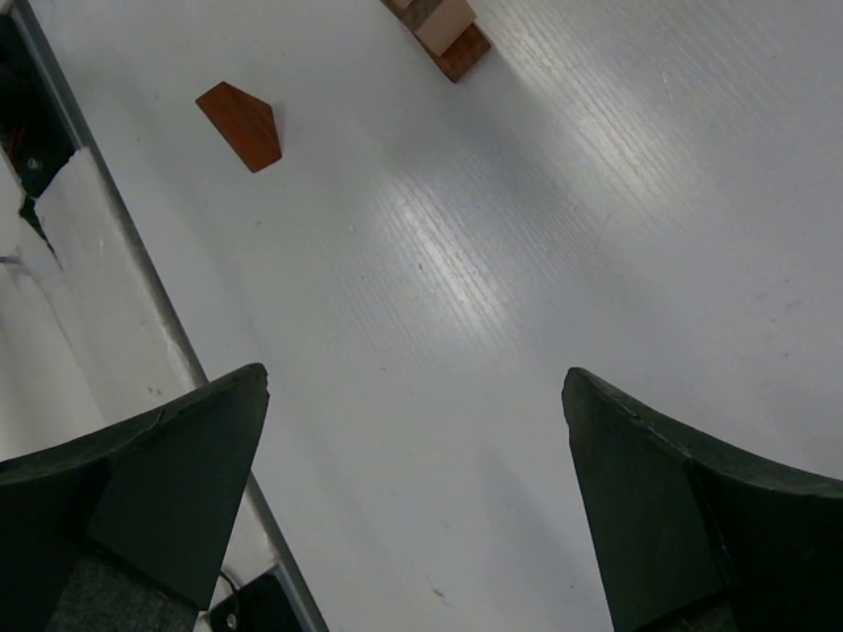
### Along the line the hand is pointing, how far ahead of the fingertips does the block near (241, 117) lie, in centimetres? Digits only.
24.2

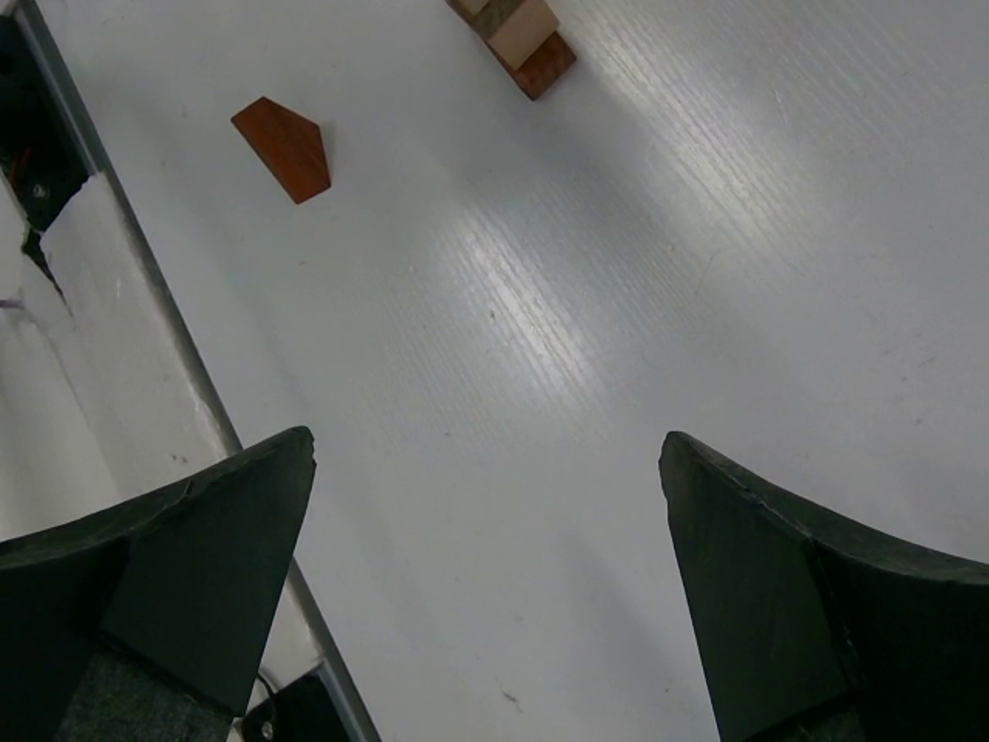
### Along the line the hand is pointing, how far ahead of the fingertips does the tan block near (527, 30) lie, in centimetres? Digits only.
21.3

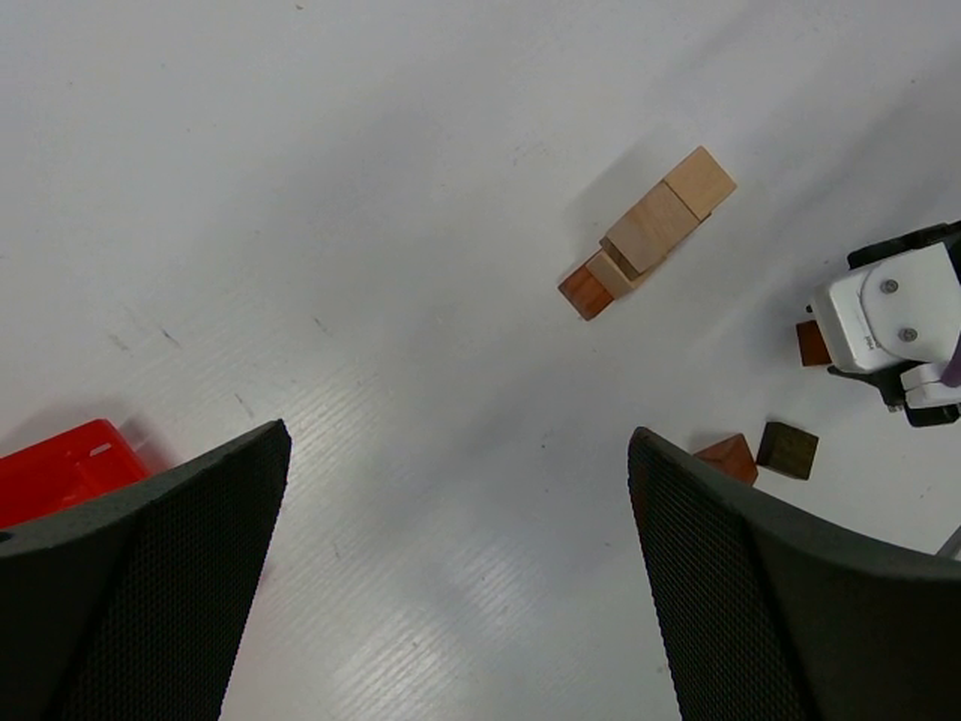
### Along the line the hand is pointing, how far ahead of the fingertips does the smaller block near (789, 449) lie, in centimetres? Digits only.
11.7

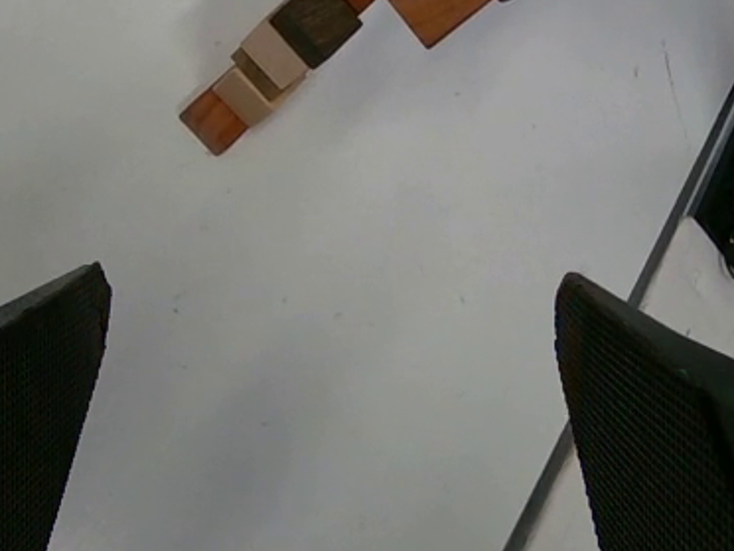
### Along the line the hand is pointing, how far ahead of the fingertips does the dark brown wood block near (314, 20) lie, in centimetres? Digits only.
19.3

